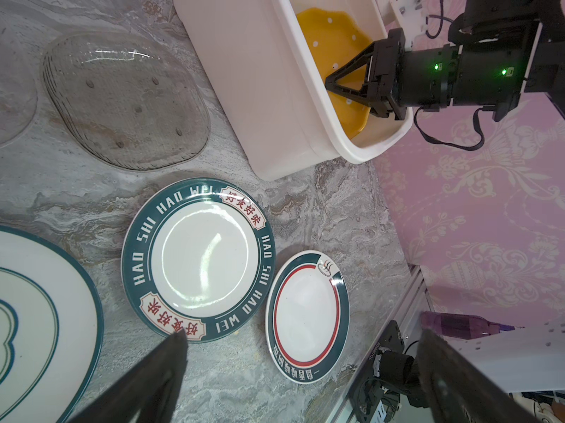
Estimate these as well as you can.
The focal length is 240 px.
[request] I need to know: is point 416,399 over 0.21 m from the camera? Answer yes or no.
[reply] Yes.
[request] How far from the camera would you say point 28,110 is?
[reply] 0.237 m.
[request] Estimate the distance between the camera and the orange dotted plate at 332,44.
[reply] 0.323 m.
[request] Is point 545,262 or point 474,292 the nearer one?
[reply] Point 545,262.
